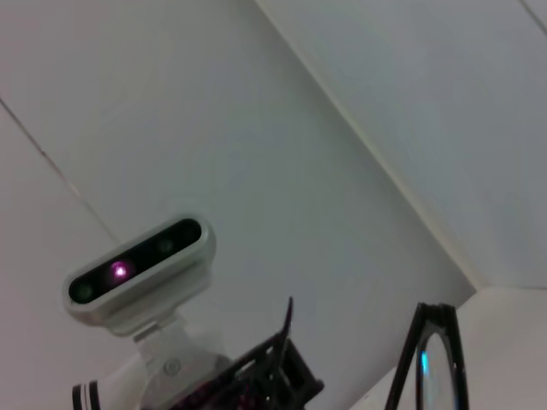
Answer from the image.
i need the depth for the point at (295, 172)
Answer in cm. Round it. 81 cm.
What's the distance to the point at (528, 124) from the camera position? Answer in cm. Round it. 53 cm.
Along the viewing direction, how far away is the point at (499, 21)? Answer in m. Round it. 0.48 m.
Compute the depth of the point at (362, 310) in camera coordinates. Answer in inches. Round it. 32 in.
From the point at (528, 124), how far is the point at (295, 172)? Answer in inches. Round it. 14 in.
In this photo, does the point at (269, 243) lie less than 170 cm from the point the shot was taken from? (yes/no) Yes.
